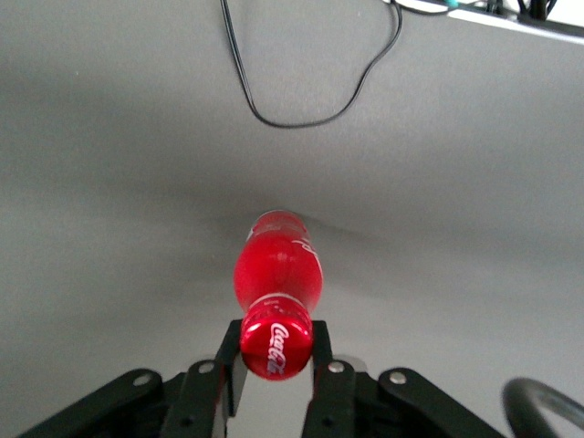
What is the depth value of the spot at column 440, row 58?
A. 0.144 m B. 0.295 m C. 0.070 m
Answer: B. 0.295 m
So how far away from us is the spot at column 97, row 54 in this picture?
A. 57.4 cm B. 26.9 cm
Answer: B. 26.9 cm
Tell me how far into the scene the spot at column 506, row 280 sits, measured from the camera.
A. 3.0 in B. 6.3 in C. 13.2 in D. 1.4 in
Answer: C. 13.2 in
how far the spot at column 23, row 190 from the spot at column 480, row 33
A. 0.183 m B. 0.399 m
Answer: B. 0.399 m
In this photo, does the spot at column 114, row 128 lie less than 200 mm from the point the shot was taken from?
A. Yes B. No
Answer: B. No
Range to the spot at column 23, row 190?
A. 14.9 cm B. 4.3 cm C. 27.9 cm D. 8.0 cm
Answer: C. 27.9 cm
